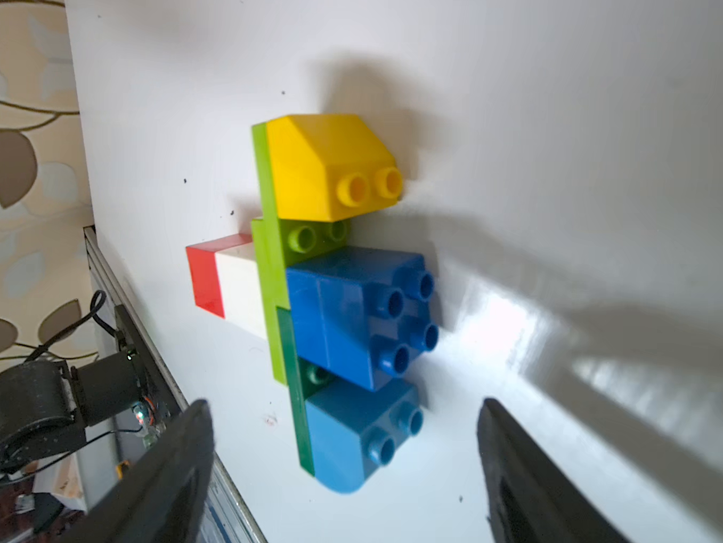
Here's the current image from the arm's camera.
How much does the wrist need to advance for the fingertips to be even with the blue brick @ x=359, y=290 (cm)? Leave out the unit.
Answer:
1.8
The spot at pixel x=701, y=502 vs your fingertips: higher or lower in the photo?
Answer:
lower
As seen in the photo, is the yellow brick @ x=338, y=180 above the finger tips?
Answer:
yep
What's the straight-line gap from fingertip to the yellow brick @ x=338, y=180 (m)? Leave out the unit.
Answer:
0.062
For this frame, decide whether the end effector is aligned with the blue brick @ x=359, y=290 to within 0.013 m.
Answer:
nope
